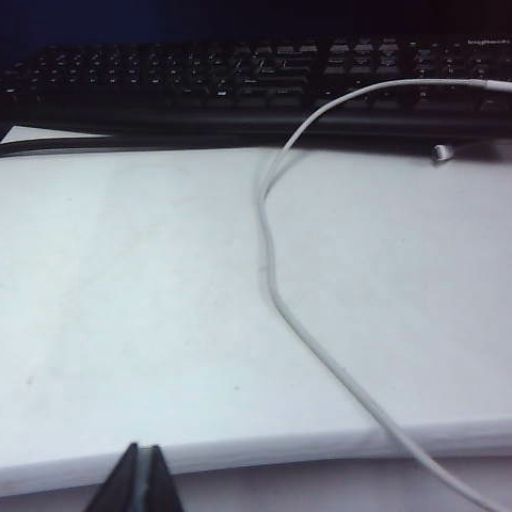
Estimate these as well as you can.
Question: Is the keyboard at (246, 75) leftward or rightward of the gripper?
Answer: right

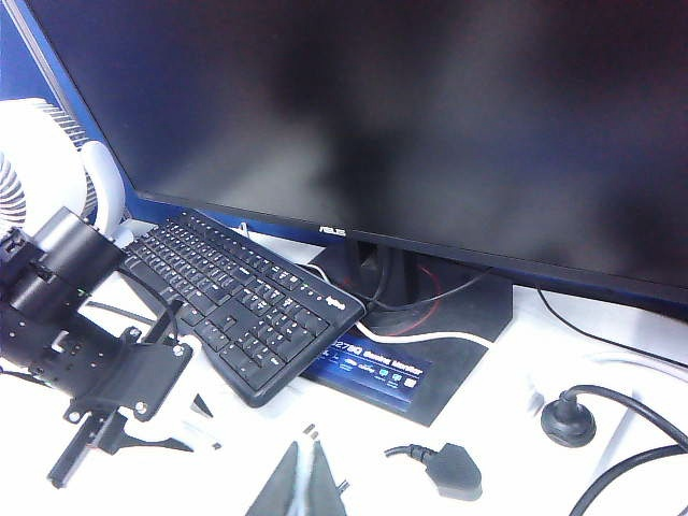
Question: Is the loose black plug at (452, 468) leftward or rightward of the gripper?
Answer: right

